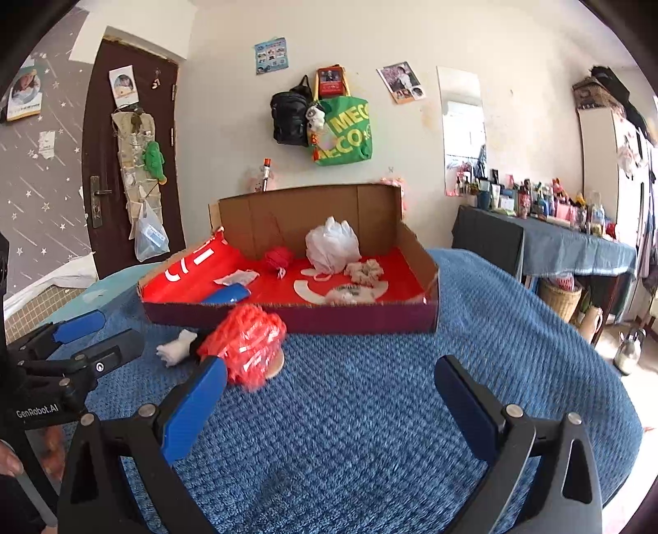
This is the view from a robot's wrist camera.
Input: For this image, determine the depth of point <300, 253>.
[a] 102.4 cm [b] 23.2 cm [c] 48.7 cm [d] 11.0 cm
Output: c
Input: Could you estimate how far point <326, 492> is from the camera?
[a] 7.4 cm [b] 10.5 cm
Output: b
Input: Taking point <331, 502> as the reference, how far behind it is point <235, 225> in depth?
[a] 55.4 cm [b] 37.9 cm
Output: b
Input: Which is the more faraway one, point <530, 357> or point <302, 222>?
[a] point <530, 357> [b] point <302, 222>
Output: b
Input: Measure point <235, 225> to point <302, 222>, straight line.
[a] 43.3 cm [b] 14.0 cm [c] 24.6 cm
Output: b
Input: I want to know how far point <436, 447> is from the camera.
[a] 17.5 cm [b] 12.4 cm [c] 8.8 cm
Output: b
